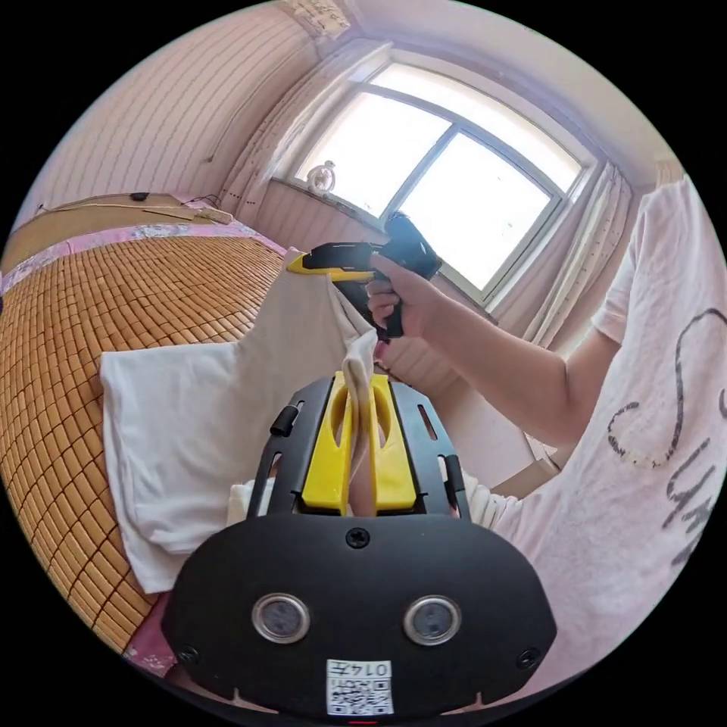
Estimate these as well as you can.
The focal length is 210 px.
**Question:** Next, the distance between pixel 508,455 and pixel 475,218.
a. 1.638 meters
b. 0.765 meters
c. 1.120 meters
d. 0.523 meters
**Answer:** a

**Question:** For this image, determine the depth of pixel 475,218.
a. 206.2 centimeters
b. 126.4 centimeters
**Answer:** b

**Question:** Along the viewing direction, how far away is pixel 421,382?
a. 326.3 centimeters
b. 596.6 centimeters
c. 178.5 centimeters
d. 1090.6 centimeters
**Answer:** c

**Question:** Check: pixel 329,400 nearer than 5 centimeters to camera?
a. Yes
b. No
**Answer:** b

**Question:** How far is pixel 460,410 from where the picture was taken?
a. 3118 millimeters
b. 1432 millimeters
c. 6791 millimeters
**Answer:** b

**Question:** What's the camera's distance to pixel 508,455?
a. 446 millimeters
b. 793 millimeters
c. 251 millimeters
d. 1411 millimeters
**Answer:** b

